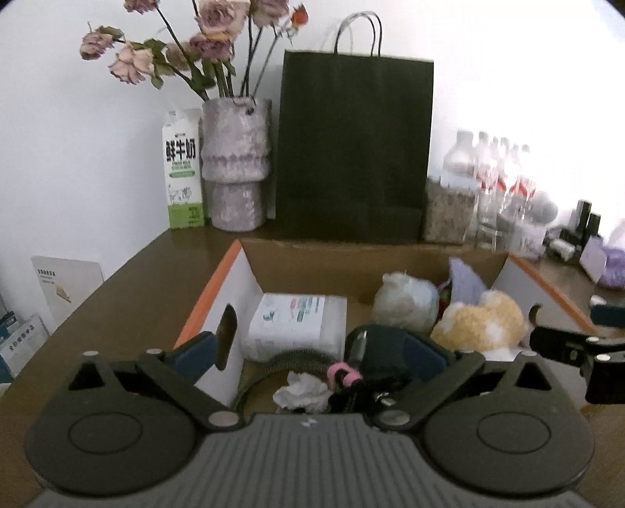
For this image, determine the depth of the milk carton near (183, 168). Tell me briefly.
=> Somewhere near 0.493 m.
Guess how far the cardboard box near (250, 273) is from the lens. Tell me briefly.
=> About 0.307 m.
What's the distance to the white pack near (298, 326) from the camera position? Tell me briefly.
=> Depth: 0.221 m.
